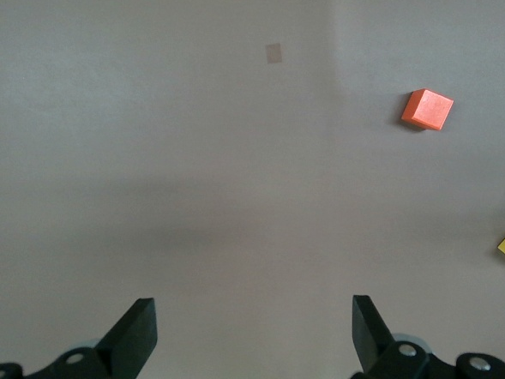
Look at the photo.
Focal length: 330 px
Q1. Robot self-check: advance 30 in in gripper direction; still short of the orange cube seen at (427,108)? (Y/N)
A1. N

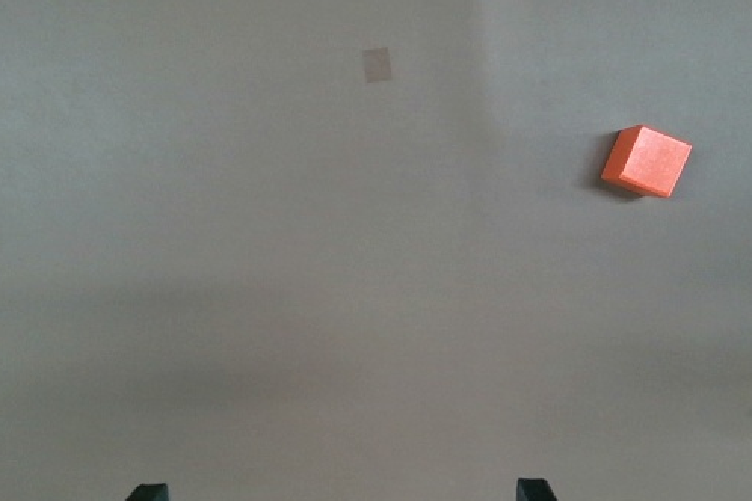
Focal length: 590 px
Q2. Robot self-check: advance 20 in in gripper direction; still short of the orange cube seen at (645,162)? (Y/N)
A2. N

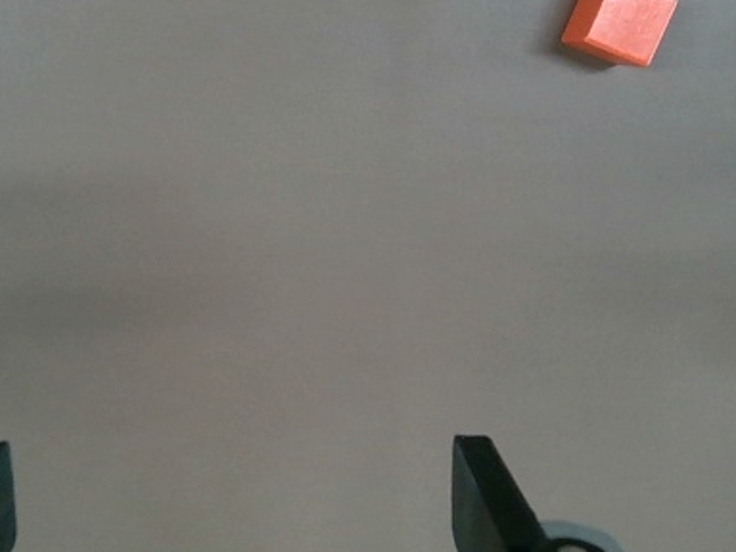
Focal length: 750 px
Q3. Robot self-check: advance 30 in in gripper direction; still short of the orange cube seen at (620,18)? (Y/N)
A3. N

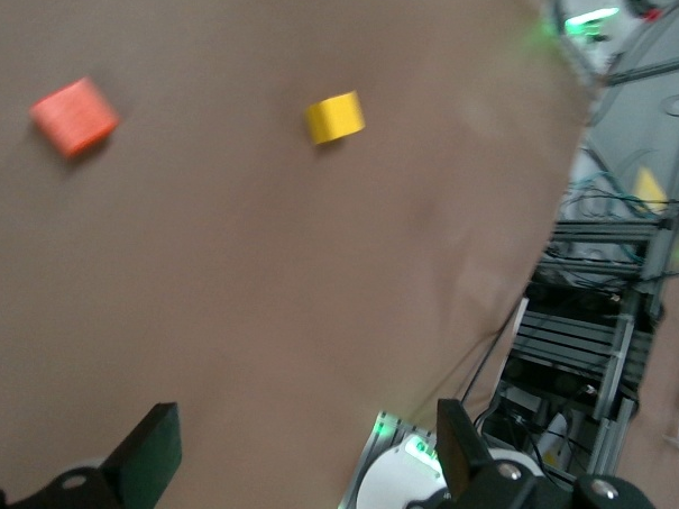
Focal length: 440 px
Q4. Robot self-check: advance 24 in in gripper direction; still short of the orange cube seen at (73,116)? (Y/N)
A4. N

